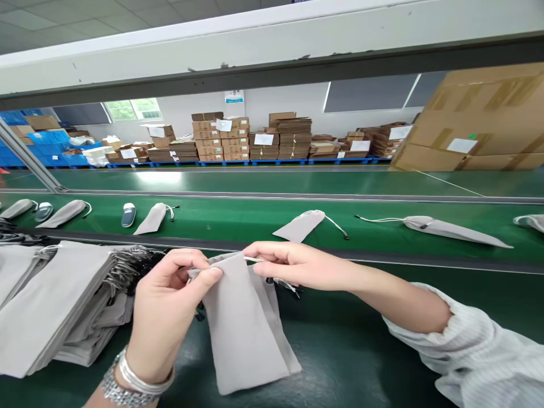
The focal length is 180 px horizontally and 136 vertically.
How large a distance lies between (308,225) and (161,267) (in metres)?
0.413

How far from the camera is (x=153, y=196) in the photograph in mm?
724

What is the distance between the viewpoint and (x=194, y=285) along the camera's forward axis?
166 millimetres

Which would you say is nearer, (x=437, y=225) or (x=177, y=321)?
(x=177, y=321)

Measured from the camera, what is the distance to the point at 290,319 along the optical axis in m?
0.336

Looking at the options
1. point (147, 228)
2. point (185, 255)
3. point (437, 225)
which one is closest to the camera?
point (185, 255)

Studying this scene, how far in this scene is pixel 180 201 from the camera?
679mm

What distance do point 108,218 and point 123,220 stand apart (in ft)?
0.382

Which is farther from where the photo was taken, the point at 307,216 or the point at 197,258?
the point at 307,216

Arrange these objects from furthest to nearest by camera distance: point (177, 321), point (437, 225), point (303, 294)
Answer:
point (437, 225) > point (303, 294) > point (177, 321)

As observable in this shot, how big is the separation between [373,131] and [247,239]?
4.520 meters

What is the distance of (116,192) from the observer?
77.5cm

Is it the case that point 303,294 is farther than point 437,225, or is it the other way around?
point 437,225

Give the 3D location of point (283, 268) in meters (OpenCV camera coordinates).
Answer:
(0.011, 0.098, 0.209)

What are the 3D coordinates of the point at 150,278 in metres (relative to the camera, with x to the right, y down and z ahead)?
(-0.124, 0.102, 0.160)

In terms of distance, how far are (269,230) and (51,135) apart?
5.687m

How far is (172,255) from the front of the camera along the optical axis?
17.7 centimetres

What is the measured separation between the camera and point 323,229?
55.8cm

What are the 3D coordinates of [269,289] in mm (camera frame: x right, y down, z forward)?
(-6, 201, 321)

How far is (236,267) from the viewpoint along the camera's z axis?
20.2cm

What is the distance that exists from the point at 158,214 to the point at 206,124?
3.027m

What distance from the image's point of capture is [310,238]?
0.528 m

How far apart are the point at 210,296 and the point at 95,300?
221 mm
